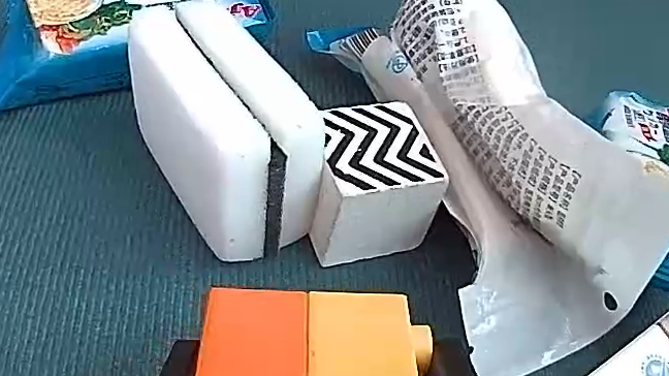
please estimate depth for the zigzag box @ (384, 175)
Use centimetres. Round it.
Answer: roughly 15 cm
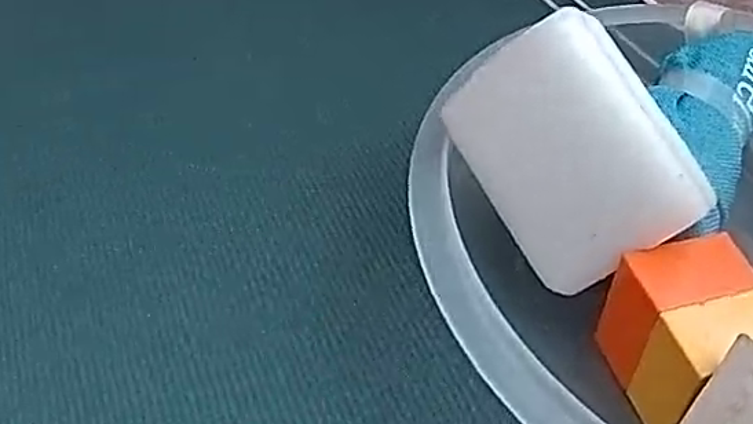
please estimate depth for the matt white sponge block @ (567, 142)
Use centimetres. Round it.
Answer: roughly 20 cm
